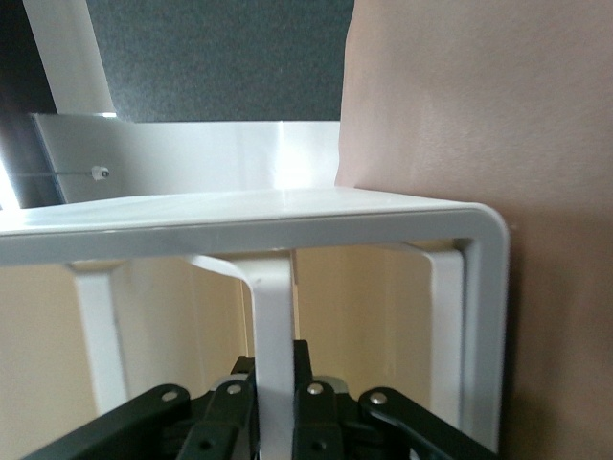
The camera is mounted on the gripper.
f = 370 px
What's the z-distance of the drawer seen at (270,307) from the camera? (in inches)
4.8 inches.
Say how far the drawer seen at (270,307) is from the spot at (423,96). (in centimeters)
18.3 centimeters.
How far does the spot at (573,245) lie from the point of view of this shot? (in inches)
4.6 inches.
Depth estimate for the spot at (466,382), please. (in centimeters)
15.0 centimeters.
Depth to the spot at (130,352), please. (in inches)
5.9 inches.
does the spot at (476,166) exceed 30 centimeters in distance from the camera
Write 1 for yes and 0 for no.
0
